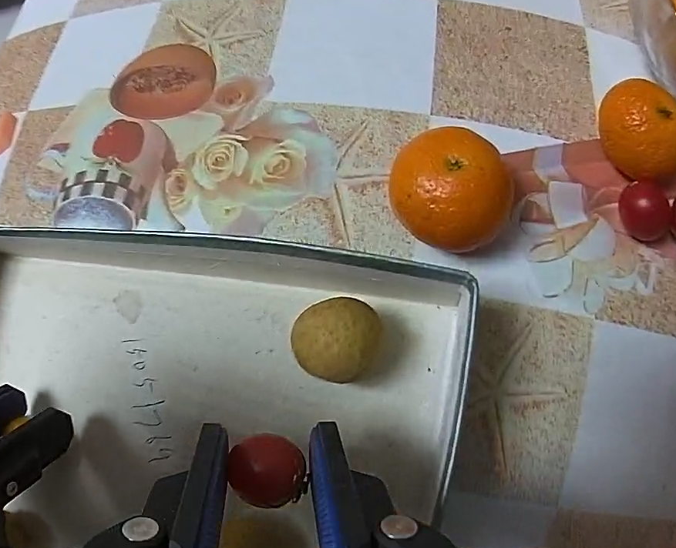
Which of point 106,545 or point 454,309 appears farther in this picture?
point 454,309

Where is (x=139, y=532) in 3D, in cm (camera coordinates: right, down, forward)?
(-3.4, 4.6, 6.9)

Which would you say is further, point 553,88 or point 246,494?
point 553,88

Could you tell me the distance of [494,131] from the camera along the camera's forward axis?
16.2cm

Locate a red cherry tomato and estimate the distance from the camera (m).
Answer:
(267, 470), 0.109 m

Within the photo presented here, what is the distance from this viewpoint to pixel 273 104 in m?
0.177

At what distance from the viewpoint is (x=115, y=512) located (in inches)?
5.70

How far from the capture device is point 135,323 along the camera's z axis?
16.0 cm

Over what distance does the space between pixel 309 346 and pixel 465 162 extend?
0.068 meters

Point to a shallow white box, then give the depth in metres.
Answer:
[200,249], 0.137 metres

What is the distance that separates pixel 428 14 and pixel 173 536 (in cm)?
20.1

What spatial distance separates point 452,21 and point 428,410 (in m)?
0.152

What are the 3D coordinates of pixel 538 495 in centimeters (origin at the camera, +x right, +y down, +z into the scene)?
(6.8, 6.9, 13.3)

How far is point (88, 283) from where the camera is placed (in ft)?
0.550

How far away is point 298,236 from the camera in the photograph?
0.163 meters

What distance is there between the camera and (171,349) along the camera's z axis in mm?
156

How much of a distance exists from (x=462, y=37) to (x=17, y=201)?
21.2 cm

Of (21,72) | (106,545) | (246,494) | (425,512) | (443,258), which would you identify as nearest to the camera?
(106,545)

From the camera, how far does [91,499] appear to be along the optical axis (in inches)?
5.79
